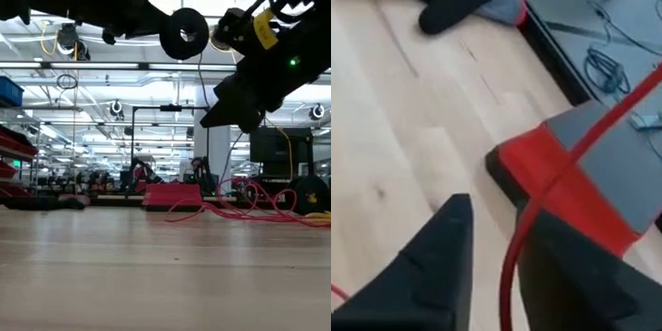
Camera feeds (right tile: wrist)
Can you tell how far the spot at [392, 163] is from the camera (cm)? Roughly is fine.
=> 28 centimeters
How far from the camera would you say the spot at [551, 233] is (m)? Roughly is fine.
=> 0.09 meters
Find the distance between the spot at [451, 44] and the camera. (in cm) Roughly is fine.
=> 40 centimeters
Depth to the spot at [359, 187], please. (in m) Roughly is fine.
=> 0.26 meters
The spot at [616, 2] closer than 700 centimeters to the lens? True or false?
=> true
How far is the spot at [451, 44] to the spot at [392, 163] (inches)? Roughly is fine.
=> 6 inches
